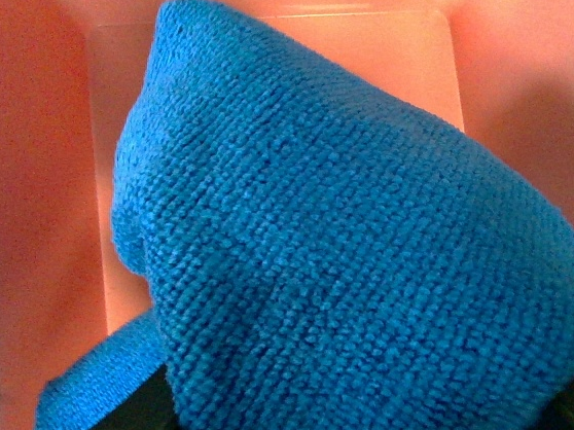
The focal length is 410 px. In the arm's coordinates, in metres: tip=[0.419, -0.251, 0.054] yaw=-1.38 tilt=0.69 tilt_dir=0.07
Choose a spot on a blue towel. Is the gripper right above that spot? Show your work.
Blue towel: at (353, 267)
Going straight down, the gripper lands at: (344, 312)
Gap right in the image ≈ -0.004 m
Gap up in the image ≈ 0.009 m
Image right, in the arm's axes = (cos(yaw), sin(yaw)) = (cos(-1.38), sin(-1.38)) = (0.190, -0.982)
Image up, in the arm's axes = (-sin(yaw), cos(yaw)) = (0.982, 0.190)
Move = gap right · image right + gap up · image up = -0.004 · (0.190, -0.982) + 0.009 · (0.982, 0.190) = (0.008, 0.006) m
Goal = tip + move = (0.419, -0.251) + (0.008, 0.006) = (0.427, -0.245) m
Length of the move = √(0.008² + 0.006²) = 0.010 m
Lined up (within 0.02 m)? 0.010 < 0.02, so yes
